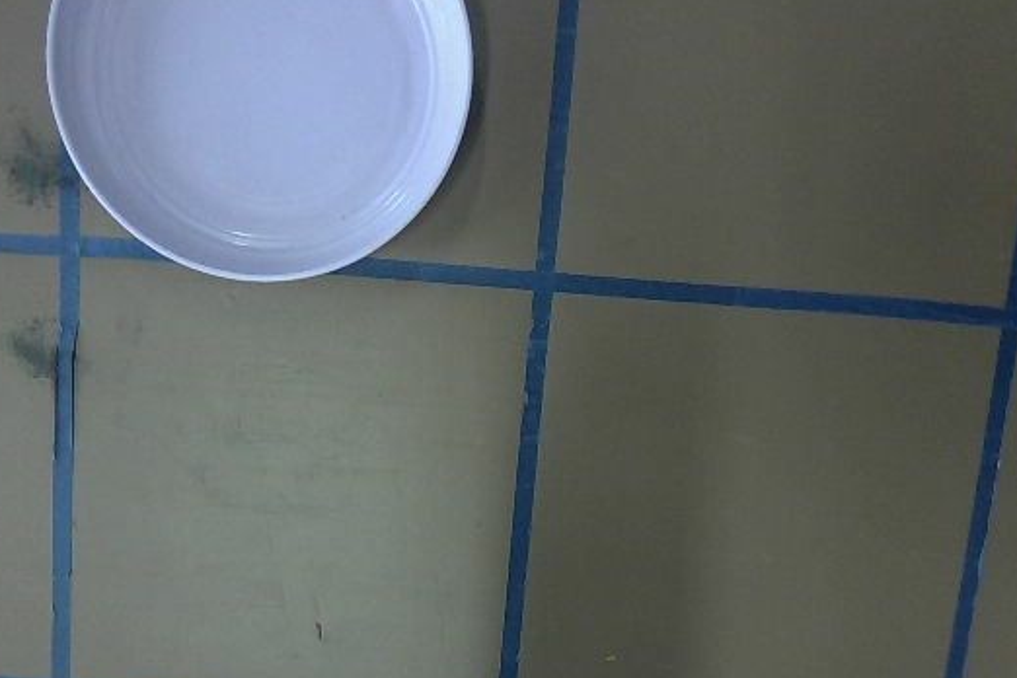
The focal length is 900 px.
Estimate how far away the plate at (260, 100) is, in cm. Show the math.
Real size ≈ 19.2 cm
Opposite edges: (55, 113), (466, 113)
Size in pixels = 466 - 55 = 411 px
Depth = focal length × real size / size in pixels = 900 × 19.2 / 411 = 42.0 cm
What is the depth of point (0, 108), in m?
0.445
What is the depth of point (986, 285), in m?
0.456
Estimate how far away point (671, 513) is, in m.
0.472
